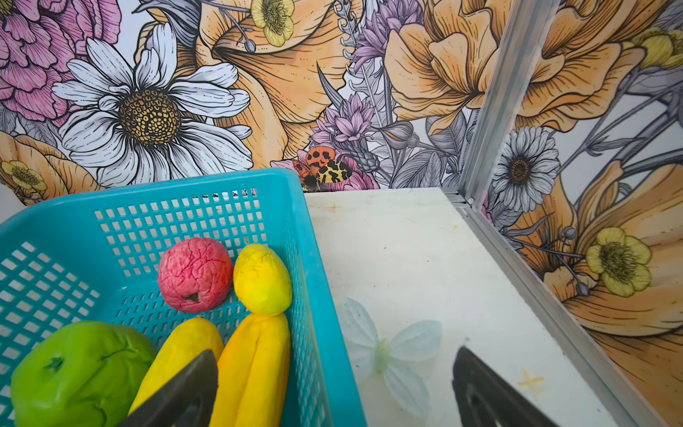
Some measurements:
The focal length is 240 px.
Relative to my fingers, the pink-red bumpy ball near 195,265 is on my left.
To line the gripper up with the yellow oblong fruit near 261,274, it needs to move 6.3 centimetres to the left.
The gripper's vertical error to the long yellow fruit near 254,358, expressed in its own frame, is 7.3 centimetres down.
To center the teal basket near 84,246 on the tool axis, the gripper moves 27.0 centimetres to the left and 4.6 centimetres down.
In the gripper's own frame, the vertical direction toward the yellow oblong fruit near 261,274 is down.
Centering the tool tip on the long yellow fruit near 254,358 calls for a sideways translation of 6.0 centimetres to the left.
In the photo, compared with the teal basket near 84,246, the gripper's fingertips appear lower.
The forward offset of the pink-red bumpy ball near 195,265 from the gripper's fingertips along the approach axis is 11.8 centimetres.
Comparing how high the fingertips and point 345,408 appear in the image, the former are higher.
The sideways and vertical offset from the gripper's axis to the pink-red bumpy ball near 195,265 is 13.1 centimetres to the left and 4.4 centimetres down.
